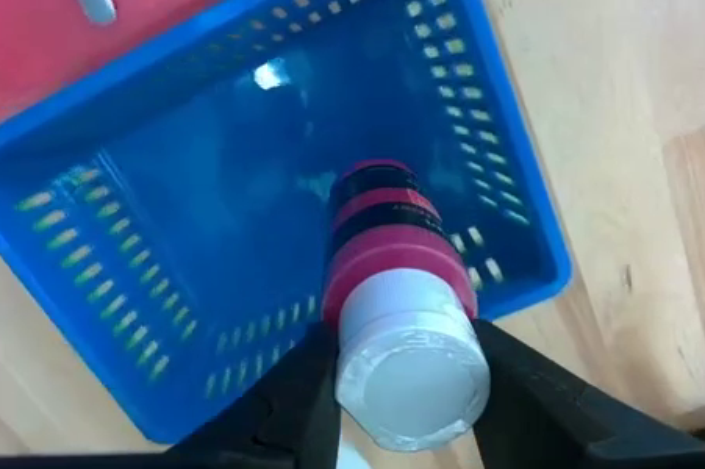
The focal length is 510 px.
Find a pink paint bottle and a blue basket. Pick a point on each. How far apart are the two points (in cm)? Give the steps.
Pink paint bottle: pixel (391, 236), depth ≈ 11.3 cm
Blue basket: pixel (103, 219), depth ≈ 19.0 cm
Gap across the image ≈ 10.4 cm
Depth gap = 19.0 - 11.3 = 7.7 cm
Distance = √(gap across the image² + depth gap²) = √(10.4² + 7.7²) = 12.9 cm
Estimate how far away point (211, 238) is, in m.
0.213
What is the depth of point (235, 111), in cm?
19.3
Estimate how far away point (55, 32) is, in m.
0.184
